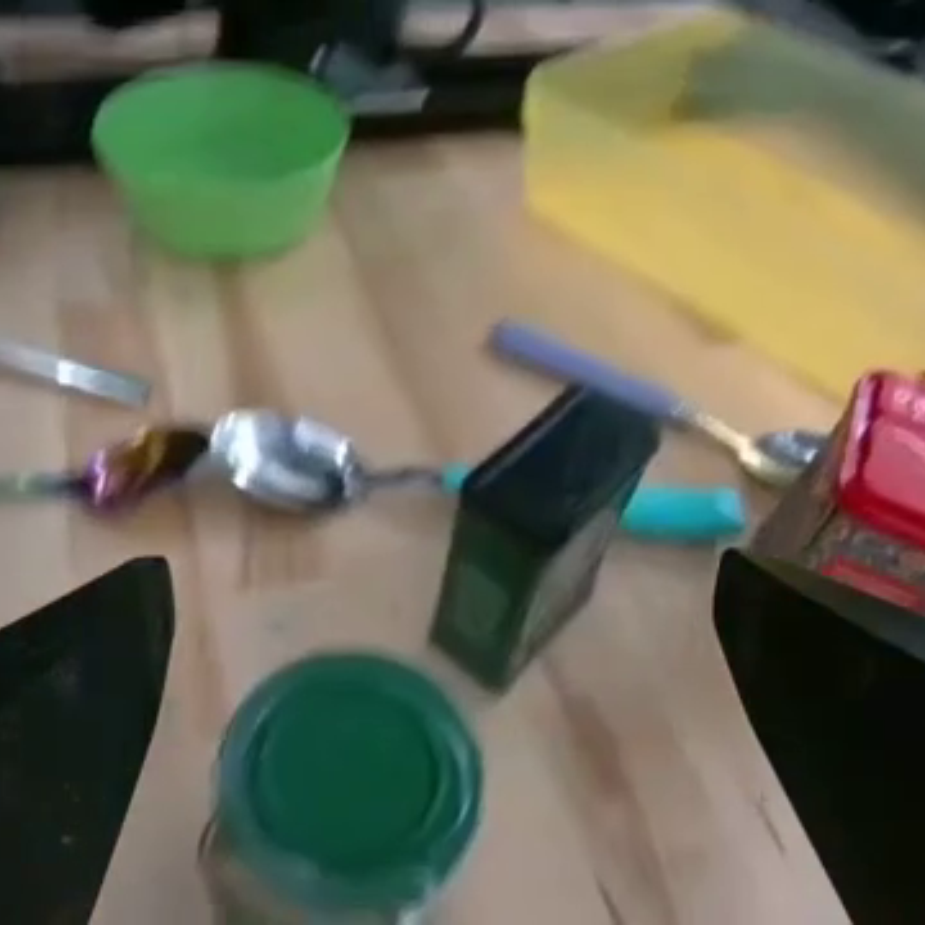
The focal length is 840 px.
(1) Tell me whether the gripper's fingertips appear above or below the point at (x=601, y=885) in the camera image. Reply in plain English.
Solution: The gripper's fingertips appear above the point at (x=601, y=885) in the camera image.
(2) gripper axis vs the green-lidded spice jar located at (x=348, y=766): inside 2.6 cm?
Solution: no
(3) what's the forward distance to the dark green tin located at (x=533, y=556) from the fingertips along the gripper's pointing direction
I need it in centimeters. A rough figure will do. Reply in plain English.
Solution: The dark green tin located at (x=533, y=556) lies ahead of the gripper tips, along the gripper axis, by 10 cm.
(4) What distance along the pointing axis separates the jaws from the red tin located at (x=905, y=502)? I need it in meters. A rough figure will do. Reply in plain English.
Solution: Ignoring sideways offset, the red tin located at (x=905, y=502) is ahead of the fingertips along the gripper's pointing direction by 0.11 m.
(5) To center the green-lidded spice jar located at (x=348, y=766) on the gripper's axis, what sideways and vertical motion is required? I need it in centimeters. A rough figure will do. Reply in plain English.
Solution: To center the green-lidded spice jar located at (x=348, y=766) on the tool axis, the gripper moves 2 cm to the left and 4 cm down.
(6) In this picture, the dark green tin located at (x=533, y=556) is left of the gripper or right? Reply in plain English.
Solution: Measured against the claw, the dark green tin located at (x=533, y=556) lies right.
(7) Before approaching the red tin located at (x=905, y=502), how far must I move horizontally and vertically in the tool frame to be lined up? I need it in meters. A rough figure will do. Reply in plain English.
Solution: To line the gripper up with the red tin located at (x=905, y=502) in its own frame, it should move 0.13 m to the right and 0.03 m down.
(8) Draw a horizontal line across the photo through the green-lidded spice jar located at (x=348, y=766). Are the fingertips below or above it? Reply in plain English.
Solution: In the photo, the fingertips are above the green-lidded spice jar located at (x=348, y=766).
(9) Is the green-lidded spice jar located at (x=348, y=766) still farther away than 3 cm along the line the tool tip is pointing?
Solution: no
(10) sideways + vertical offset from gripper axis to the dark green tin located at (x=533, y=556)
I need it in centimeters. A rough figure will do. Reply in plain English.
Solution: In the gripper's own frame, pointing the fingers straight at the dark green tin located at (x=533, y=556) calls for a shift of 3 cm to the right and 4 cm down.
